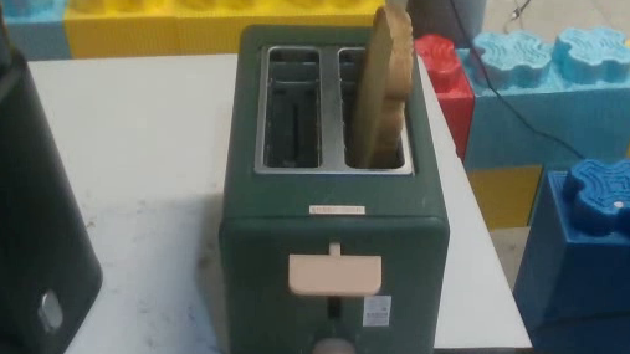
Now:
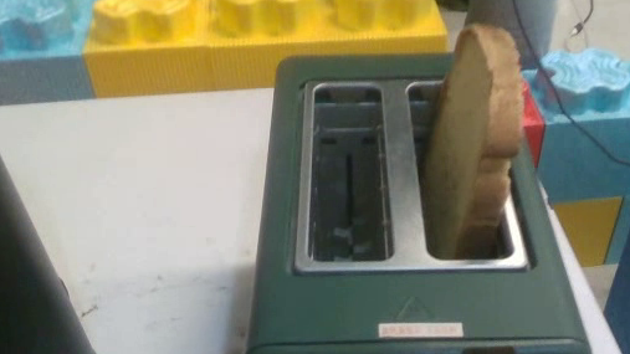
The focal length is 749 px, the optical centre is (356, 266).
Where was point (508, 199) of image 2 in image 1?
[403, 129]
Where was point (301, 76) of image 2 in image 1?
[259, 40]
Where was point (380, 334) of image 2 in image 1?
[310, 212]
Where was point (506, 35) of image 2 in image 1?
[405, 13]
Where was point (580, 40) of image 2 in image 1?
[518, 23]
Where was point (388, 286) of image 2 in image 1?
[317, 184]
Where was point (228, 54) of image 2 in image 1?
[192, 24]
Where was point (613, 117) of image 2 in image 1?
[533, 92]
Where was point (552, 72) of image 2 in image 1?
[482, 51]
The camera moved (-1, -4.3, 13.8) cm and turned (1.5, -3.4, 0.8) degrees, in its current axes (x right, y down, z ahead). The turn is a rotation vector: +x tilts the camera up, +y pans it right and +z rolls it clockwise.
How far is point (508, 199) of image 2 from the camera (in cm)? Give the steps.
In image 1: (403, 129)
Lens distortion: small
With the camera's turn undone = (403, 129) rotated by (-1.5, 3.4, -0.8) degrees = (446, 148)
Shift in x = 446 - 508 = -62 px
Pixels from centre = 446 - 356 = 90 px
Depth = (focal length · move right - pixels from centre · move ahead) / shift = (749 · (-1) - 90 · 13.8) / (-62) = (-749 - 1242) / (-62) = -1991 / (-62) = 32.1 cm
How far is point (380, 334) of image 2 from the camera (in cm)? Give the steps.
In image 1: (310, 212)
Lens distortion: small
With the camera's turn undone = (310, 212) rotated by (-1.5, 3.4, -0.8) degrees = (354, 232)
Shift in y = 232 - 334 = -102 px
Pixels from centre = 232 - 266 = -34 px
Depth = (focal length · move down - pixels from centre · move ahead) / shift = (749 · (-4.3) - (-34) · 13.8) / (-102) = (-3220.7 - (-469.2)) / (-102) = -2751.5 / (-102) = 27.0 cm
